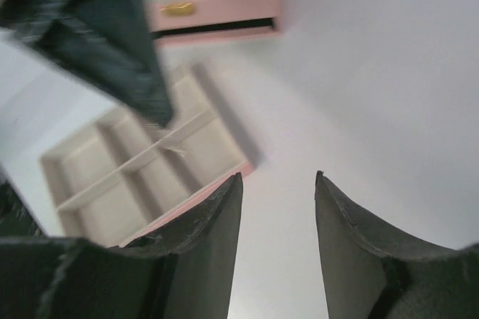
> You're trying to reach the small gold knob. Move left or right?
A: left B: right
A
> What's the forward offset of the small gold knob from the fingertips along the tool axis?
A: 641 mm B: 419 mm C: 273 mm D: 981 mm
C
> hmm, the beige six-compartment tray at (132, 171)... left of my hand or right?
A: right B: left
B
